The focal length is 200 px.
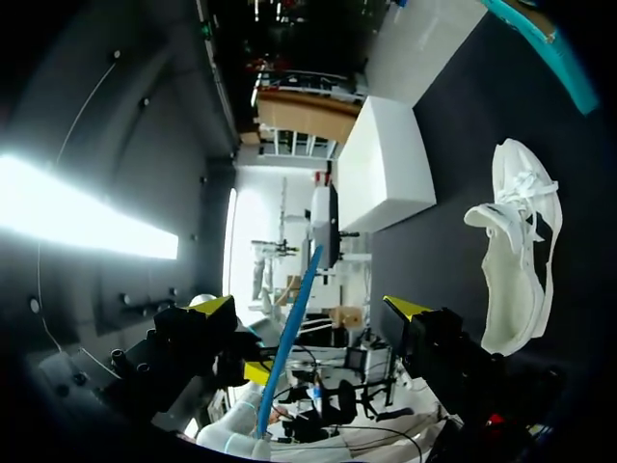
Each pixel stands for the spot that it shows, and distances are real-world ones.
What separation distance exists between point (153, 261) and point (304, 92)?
12.431 feet

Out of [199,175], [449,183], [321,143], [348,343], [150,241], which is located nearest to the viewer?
[449,183]

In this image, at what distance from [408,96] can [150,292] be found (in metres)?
4.446

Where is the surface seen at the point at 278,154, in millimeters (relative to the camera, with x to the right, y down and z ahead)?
(-774, -1821, 4890)

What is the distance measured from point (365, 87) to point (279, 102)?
1.397 metres

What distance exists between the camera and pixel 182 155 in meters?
3.369

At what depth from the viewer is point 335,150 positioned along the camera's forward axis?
4.710 m

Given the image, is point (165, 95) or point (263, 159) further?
point (263, 159)

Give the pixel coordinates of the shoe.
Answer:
(516, 271)

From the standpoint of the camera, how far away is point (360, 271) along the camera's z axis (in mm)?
2891

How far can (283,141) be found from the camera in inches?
187.38

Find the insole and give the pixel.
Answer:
(290, 338)

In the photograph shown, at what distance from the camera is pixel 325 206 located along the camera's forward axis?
1.699 m

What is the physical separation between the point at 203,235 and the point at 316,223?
12.131 feet

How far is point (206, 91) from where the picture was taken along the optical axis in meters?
2.803

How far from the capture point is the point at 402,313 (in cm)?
8.3

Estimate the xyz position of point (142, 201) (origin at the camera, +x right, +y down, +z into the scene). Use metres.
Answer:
(-2.584, -0.402, 2.371)

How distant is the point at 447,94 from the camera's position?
31.2cm

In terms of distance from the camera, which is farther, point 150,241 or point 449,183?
point 150,241
